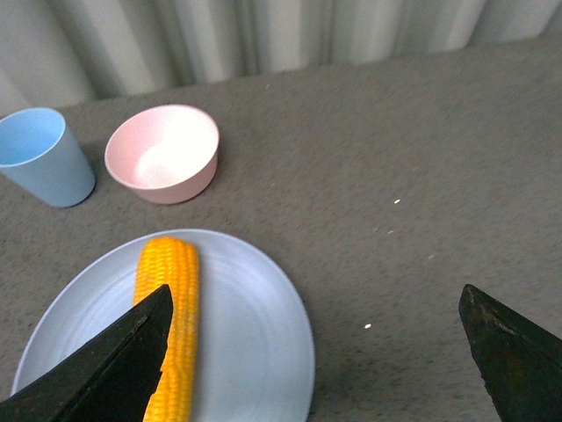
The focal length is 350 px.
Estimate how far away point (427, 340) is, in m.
0.291
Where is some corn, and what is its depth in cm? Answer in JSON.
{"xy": [169, 261], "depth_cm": 28.5}
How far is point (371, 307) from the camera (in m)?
0.308
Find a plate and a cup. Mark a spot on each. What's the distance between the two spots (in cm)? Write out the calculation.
Plate: at (255, 373), depth ~ 27.5 cm
Cup: at (41, 156), depth ~ 31.2 cm
Gap in the image plane ~ 26.4 cm
Depth gap = 31.2 - 27.5 = 3.7 cm
Straight-line distance = sqrt(gap in the image plane**2 + depth gap**2) = sqrt(26.4**2 + 3.7**2) = 26.7 cm
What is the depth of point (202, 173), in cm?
35.1
